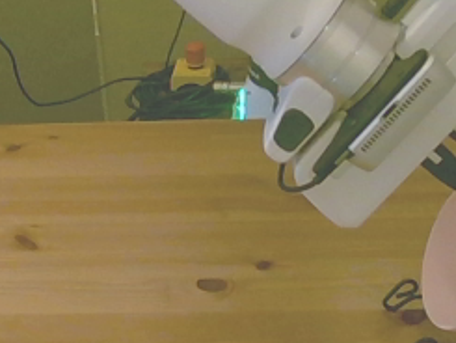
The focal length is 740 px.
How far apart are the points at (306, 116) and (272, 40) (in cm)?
6.0
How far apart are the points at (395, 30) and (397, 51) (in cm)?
1.5
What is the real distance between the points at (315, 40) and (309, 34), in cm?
1.2
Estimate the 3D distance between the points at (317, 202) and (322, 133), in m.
0.056
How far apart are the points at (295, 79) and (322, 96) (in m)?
0.022
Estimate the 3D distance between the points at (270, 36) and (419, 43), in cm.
10.4
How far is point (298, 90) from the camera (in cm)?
51.2
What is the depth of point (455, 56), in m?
0.508
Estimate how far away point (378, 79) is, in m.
0.509
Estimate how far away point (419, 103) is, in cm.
52.3
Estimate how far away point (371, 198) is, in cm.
55.3
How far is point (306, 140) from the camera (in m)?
0.529
